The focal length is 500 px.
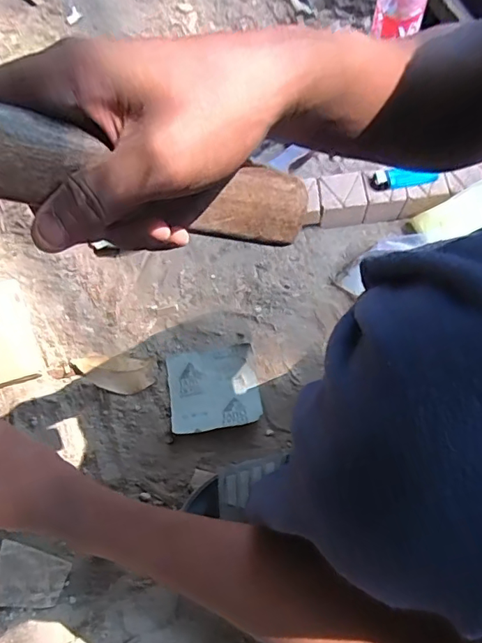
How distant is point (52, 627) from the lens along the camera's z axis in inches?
19.11

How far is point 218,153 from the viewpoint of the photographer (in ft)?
0.706

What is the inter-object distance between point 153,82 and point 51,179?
52 millimetres

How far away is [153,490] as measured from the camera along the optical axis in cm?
56.9

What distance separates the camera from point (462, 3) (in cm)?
84.8

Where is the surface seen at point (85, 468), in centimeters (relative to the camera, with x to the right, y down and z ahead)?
(-19.6, 18.8, 58.2)

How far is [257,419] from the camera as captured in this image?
1.949ft

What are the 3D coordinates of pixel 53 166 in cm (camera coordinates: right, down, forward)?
(-7.4, -5.5, 20.7)

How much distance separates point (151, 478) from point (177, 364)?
151mm

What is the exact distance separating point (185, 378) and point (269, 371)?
108 millimetres

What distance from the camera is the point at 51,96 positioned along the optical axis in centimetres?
20.4

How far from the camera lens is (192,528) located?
26.9 centimetres

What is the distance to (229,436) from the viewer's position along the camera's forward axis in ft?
1.968

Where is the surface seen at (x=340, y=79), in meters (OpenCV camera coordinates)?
(0.042, -0.099, 0.251)

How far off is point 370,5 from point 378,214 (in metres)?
0.387

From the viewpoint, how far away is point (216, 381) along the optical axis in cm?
63.2

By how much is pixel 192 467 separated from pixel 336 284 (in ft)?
1.001

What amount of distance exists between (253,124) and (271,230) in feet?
0.219
